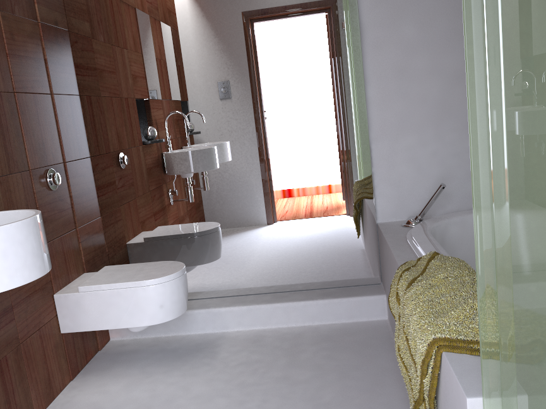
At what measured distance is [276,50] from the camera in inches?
108

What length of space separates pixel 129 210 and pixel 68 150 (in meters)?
0.46

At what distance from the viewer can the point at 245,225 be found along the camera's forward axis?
115 inches

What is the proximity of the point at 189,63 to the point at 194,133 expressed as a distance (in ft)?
1.13

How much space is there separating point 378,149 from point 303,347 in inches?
41.0

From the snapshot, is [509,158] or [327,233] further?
[327,233]

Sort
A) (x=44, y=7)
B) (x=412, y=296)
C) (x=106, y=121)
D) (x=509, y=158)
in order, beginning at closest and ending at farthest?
(x=509, y=158), (x=412, y=296), (x=44, y=7), (x=106, y=121)

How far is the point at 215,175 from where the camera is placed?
2877 mm

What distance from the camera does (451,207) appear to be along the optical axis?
9.29 ft

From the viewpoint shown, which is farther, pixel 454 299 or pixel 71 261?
pixel 71 261

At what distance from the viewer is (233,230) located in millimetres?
2922

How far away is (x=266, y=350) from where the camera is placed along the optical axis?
2.57m

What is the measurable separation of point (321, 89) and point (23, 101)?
136cm

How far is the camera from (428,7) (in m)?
2.68

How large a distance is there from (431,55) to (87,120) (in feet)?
5.73

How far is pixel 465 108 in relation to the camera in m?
2.75

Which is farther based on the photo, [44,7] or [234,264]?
[234,264]

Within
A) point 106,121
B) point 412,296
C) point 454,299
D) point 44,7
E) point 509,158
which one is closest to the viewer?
point 509,158

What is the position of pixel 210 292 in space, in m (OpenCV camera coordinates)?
(-0.34, 0.47, 2.99)

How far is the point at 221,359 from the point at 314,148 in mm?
1119

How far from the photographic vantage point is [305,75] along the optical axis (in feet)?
9.05

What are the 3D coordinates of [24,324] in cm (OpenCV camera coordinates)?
(-96, 47, 215)

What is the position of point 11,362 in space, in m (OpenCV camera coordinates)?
(-0.96, 0.58, 2.03)
